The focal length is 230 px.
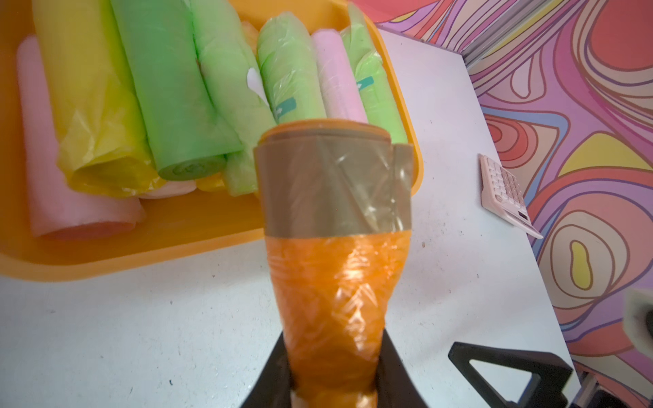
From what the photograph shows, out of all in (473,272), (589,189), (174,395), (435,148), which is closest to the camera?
(174,395)

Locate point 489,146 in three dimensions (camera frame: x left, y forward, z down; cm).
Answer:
(-35.9, 50.7, -11.3)

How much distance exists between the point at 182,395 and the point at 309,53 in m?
0.285

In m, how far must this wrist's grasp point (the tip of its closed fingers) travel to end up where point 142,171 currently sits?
0.146

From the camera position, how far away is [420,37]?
52.4cm

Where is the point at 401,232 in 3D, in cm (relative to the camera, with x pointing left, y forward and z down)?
(-2.2, 6.8, 0.9)

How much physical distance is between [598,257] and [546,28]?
447 mm

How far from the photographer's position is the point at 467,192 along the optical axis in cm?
42.6

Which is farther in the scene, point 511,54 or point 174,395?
point 511,54

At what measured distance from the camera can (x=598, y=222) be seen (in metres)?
0.438

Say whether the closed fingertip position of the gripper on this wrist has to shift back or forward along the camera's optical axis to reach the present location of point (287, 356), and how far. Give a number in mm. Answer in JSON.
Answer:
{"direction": "back", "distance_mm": 25}

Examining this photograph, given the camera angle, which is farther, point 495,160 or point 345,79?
point 495,160

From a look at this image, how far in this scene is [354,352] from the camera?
61 mm

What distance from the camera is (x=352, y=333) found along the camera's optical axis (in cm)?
6.1

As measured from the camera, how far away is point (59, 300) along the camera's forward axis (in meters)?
0.164

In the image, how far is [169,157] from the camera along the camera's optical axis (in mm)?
140

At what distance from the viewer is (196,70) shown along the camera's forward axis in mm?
159

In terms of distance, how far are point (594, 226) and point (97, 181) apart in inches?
28.68

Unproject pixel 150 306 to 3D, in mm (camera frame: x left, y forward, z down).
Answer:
(144, 186, 81)

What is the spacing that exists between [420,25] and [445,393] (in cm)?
62.4

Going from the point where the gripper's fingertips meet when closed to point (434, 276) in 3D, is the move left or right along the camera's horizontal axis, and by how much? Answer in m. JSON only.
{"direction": "right", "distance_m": 0.158}

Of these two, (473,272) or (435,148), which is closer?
(473,272)

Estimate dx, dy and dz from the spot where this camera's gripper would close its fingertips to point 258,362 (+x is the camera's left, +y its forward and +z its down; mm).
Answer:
(64, 114, 89)

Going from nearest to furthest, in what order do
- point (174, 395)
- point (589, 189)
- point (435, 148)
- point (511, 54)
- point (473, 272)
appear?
point (174, 395) → point (473, 272) → point (435, 148) → point (589, 189) → point (511, 54)

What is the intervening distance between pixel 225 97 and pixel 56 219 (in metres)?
0.126

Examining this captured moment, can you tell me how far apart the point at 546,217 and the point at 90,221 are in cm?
73.3

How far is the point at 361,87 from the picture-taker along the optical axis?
0.801 ft
